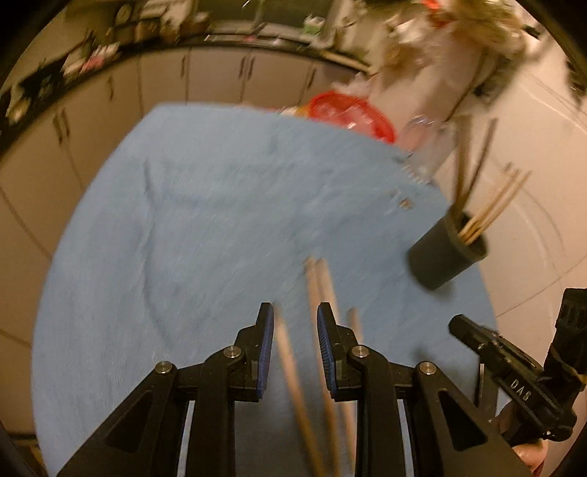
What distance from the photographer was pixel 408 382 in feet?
0.199

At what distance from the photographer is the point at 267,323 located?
106mm

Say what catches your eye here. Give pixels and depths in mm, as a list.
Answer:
- blue-clothed table (183, 220): 235 mm
- black cup (446, 253): 223 mm

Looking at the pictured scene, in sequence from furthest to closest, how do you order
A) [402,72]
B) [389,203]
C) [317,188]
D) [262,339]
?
[402,72]
[389,203]
[317,188]
[262,339]

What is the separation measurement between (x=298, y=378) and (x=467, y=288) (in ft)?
1.086

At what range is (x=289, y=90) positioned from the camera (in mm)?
1129

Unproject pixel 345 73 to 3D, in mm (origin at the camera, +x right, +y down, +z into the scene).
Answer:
(313, -1066, 1012)

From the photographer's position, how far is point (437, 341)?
236 millimetres

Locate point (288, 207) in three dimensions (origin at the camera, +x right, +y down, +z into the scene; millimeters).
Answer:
(-5, -56, 286)

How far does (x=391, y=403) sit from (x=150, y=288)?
0.706 feet

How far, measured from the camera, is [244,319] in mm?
199

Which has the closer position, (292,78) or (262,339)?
(262,339)

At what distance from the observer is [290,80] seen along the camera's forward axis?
106.5 cm

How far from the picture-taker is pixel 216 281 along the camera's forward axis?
21.0 cm

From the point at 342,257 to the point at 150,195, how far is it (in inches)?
10.08

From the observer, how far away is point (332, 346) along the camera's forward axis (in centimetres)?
8.2

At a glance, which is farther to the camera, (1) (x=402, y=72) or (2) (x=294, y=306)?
(1) (x=402, y=72)

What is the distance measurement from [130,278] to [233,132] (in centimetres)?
30.1
